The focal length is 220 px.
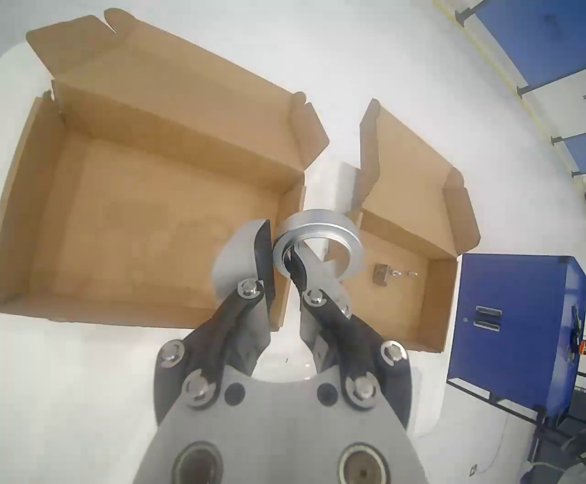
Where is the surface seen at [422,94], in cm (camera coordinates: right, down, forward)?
(113.9, -119.8, 170.7)

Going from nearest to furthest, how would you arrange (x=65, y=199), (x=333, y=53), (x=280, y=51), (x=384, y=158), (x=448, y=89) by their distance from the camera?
(x=65, y=199)
(x=384, y=158)
(x=280, y=51)
(x=333, y=53)
(x=448, y=89)

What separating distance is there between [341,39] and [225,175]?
1.652 meters

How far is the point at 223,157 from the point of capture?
0.304 meters

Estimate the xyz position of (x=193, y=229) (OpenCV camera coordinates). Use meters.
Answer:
(-0.131, -0.017, 0.318)

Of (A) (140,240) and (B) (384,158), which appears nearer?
(A) (140,240)

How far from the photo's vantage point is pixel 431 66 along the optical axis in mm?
1804

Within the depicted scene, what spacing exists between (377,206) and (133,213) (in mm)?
388

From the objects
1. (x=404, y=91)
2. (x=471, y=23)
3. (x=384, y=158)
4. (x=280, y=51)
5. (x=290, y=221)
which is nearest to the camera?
(x=290, y=221)

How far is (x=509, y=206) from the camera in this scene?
232.8cm

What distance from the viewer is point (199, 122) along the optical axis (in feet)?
0.895

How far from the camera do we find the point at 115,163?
278 millimetres

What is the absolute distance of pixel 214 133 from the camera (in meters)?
0.275

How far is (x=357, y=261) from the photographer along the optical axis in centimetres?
13.5

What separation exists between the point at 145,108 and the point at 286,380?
445mm

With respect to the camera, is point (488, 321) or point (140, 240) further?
point (488, 321)

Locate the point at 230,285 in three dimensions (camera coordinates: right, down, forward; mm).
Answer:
(-27, 22, 110)

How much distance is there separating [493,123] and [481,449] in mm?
3668

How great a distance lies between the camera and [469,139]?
2002 millimetres

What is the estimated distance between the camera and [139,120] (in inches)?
9.86

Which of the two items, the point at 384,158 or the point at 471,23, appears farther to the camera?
the point at 471,23

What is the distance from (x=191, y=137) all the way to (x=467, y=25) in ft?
12.554

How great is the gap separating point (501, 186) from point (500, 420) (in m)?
2.775
